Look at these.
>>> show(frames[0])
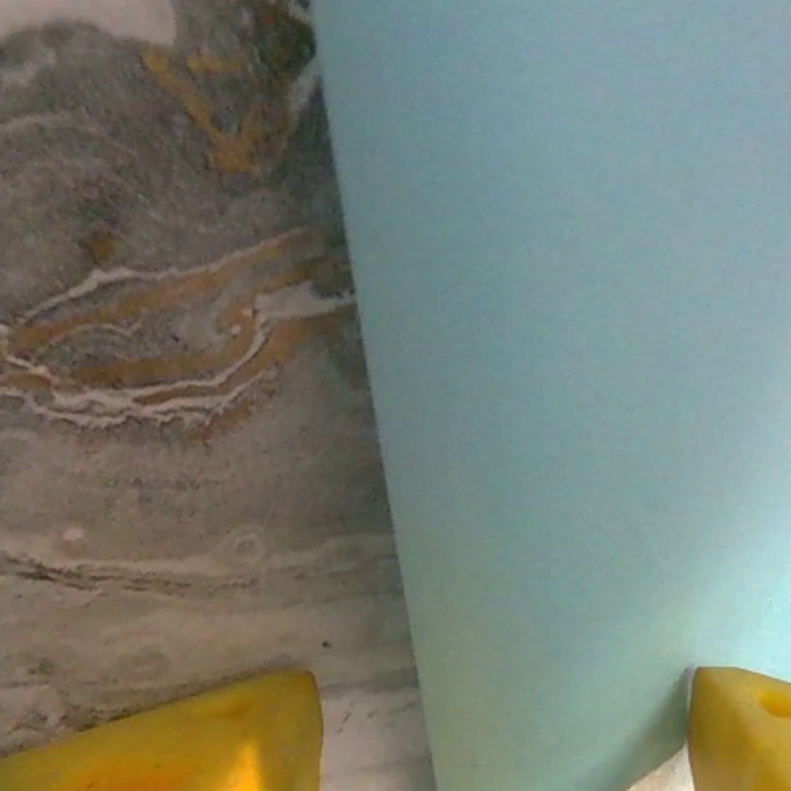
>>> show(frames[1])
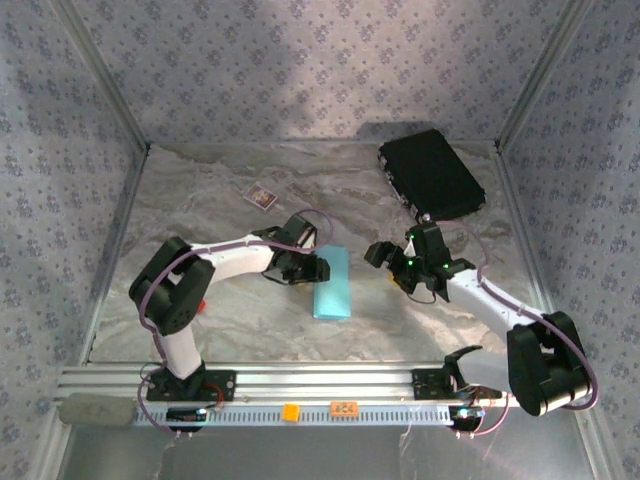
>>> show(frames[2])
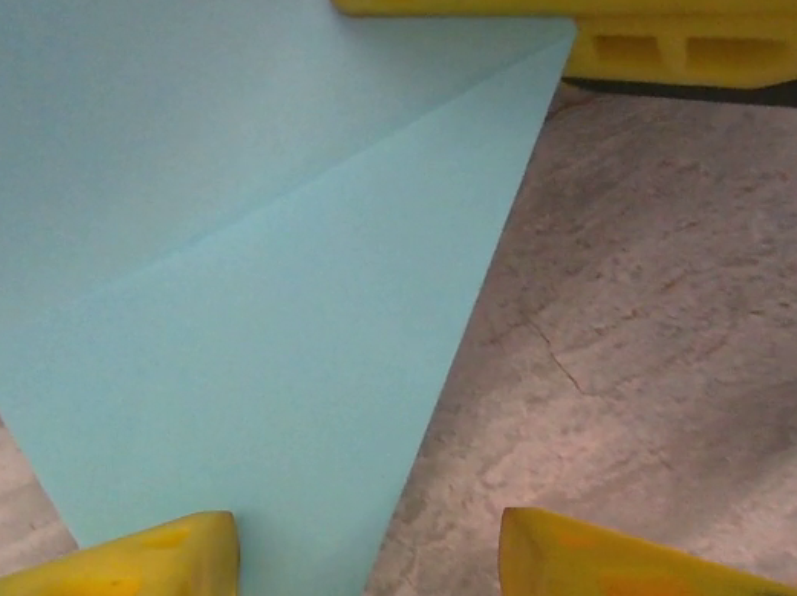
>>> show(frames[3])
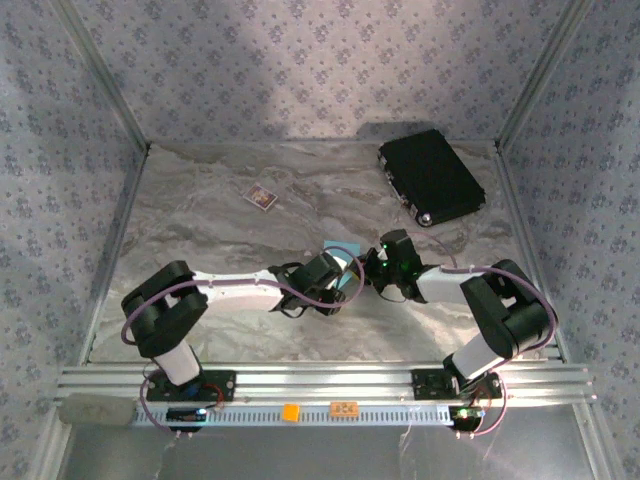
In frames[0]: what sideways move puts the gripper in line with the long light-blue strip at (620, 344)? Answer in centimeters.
Right 1.3 cm
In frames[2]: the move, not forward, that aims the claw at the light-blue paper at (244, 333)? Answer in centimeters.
Left 1.9 cm / up 3.0 cm
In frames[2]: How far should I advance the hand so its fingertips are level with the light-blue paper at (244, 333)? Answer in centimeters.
1.3 cm
